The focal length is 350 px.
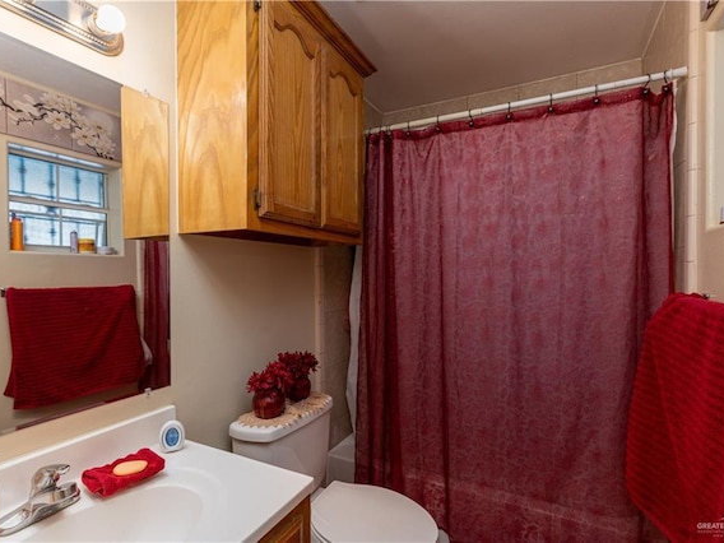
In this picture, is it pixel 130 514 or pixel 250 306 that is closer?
pixel 130 514

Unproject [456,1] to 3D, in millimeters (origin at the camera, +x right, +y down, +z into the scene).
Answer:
(373, -1059, 1390)

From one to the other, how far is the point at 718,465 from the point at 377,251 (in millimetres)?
1299

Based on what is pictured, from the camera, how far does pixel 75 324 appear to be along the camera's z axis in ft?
2.89

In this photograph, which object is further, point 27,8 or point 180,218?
point 180,218

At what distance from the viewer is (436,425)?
1.64m

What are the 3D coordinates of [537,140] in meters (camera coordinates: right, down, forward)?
(0.72, -0.54, 1.45)

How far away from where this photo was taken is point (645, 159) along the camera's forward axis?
1.31 meters

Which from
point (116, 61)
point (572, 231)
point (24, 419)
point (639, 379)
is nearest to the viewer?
point (24, 419)

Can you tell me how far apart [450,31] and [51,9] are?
1.42 m

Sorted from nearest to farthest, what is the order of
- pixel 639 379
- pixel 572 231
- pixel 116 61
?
pixel 116 61
pixel 639 379
pixel 572 231

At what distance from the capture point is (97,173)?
923mm

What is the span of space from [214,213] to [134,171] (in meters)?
0.24

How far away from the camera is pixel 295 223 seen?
1.18 metres

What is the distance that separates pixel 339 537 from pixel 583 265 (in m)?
1.32

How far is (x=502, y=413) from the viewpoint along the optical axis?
5.01 ft

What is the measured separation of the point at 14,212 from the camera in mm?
771

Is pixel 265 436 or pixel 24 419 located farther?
pixel 265 436

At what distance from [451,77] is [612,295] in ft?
4.53

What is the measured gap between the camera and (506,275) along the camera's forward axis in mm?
1505

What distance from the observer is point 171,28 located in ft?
3.65

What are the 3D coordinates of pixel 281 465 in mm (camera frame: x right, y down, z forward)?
(-273, 654, 1191)

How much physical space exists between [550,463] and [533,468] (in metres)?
0.07
